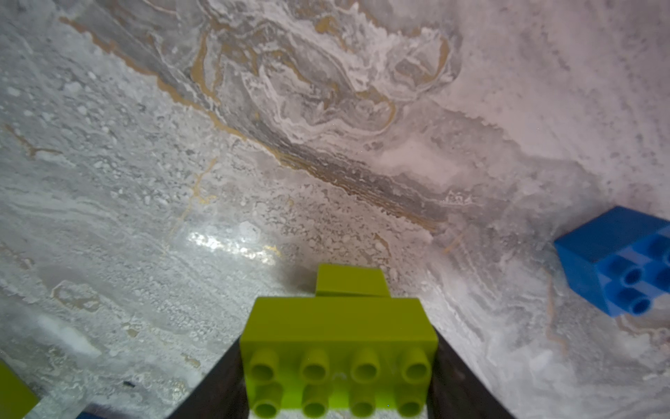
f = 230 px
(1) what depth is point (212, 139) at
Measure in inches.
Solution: 3.8
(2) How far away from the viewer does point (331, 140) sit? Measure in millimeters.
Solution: 98
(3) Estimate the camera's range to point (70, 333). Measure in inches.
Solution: 4.9
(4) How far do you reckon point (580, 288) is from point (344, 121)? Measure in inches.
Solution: 5.3
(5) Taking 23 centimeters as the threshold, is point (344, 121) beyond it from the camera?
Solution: no
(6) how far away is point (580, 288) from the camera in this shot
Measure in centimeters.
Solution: 11.4
